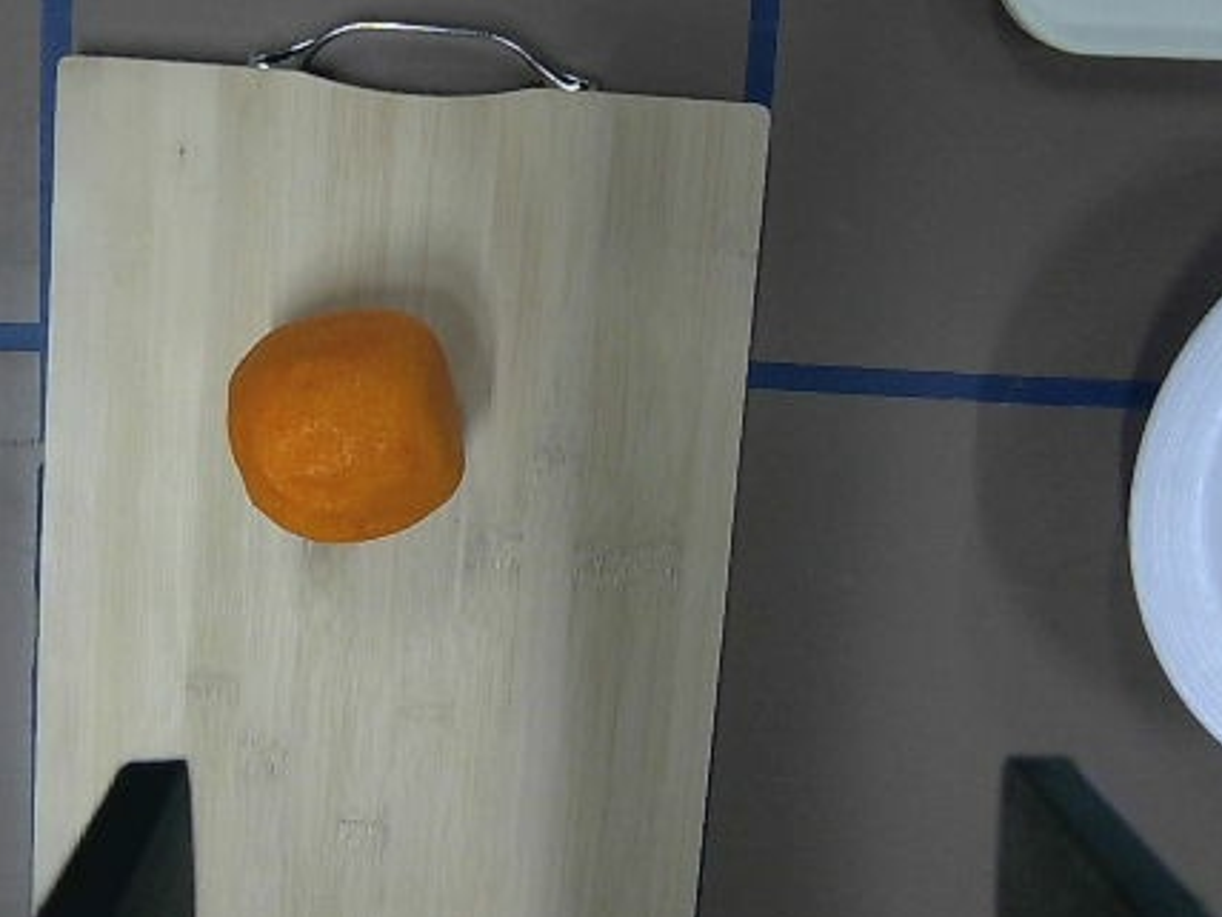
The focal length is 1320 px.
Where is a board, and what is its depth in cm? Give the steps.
Location: (561, 664)
Endpoints: (43, 513), (727, 564)
Span in the image = sqrt((727 - 43)^2 + (564 - 513)^2) = 686 px
True span: about 24.2 cm
Depth = focal length * true span / span in the image = 1320 * 24.2 / 686 = 46.6 cm
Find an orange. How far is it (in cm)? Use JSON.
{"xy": [346, 429], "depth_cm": 39.8}
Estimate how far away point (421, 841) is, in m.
0.480
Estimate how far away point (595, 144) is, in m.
0.450
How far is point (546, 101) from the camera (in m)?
0.448
